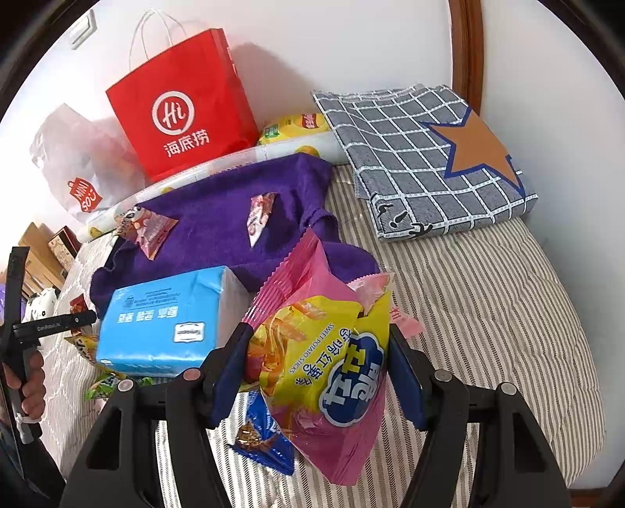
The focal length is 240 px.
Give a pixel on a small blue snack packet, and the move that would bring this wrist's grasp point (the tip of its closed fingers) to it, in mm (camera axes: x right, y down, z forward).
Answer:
[265,434], offset (-37, 84, 8)

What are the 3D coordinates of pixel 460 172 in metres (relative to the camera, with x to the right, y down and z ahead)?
(0.193, -0.125, 0.266)

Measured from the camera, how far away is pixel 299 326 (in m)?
0.094

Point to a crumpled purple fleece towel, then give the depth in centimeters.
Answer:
(219, 226), 30.5 centimeters

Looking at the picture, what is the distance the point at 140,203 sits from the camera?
1.125 feet

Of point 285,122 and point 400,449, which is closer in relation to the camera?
point 400,449

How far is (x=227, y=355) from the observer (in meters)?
0.084

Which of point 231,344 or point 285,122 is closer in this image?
point 231,344

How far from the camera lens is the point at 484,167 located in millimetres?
255

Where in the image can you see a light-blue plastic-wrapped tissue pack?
(164, 324)

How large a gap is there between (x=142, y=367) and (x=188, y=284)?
8.6 cm

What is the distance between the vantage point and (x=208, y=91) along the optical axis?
0.272 m

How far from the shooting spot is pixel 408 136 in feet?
0.993

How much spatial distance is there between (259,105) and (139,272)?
386 millimetres

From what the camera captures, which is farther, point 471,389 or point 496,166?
point 496,166

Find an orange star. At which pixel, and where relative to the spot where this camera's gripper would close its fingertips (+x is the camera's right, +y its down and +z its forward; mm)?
(477, 148), offset (238, -210, 139)

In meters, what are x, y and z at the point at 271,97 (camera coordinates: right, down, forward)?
(-0.092, -0.339, 0.393)

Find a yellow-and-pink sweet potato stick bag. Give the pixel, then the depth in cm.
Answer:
(324,375), 8.5 cm

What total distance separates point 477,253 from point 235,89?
16.73 inches

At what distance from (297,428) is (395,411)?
4.10 inches

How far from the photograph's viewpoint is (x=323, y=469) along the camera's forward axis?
0.084m

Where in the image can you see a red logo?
(85, 195)

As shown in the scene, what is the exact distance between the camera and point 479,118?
27.7 cm
